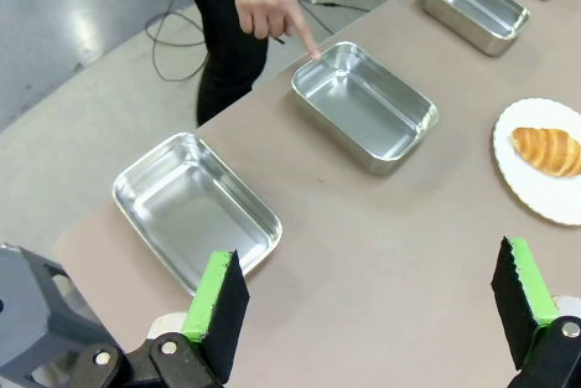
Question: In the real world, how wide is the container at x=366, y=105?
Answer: My estimate is 18.3 cm.

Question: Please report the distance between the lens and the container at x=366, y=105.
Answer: Close to 64.2 cm.

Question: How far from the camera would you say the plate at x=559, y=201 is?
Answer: Maybe 59.4 cm.

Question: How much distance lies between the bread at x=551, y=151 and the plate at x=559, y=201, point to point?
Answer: Looks like 7.3 cm.

